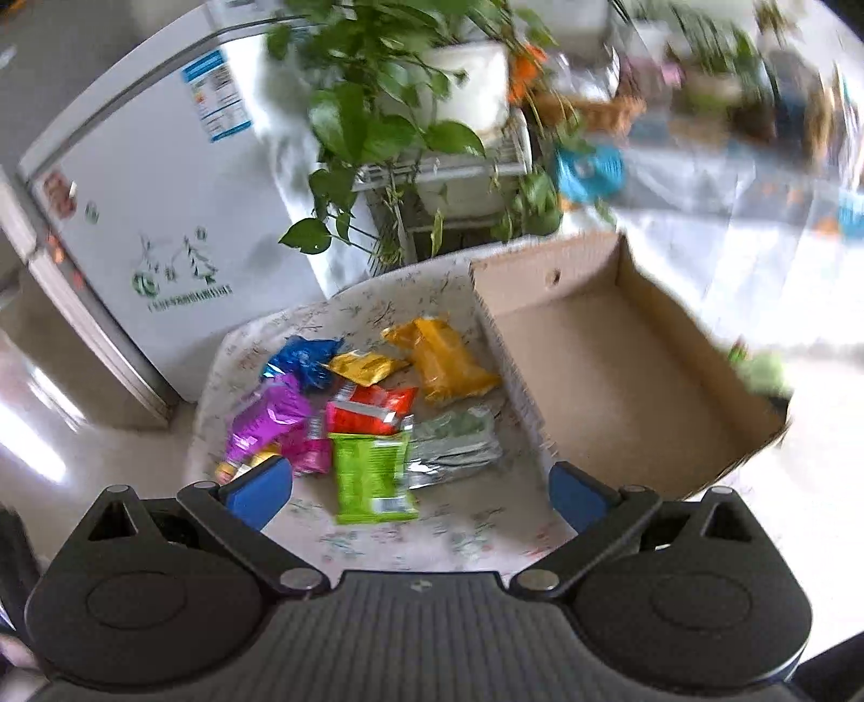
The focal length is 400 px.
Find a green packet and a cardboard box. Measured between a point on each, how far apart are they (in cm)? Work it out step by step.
Green packet: pixel (370, 464), depth ≈ 33.1 cm
Cardboard box: pixel (616, 386), depth ≈ 35.5 cm
Offset in the image plane ≈ 23.9 cm
Depth offset = 35.5 - 33.1 = 2.4 cm
Total distance = √(offset in the image plane² + depth offset²) = √(23.9² + 2.4²) = 24.0 cm
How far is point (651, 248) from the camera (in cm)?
54.4
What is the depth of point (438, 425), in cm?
34.7
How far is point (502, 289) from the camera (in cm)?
41.3
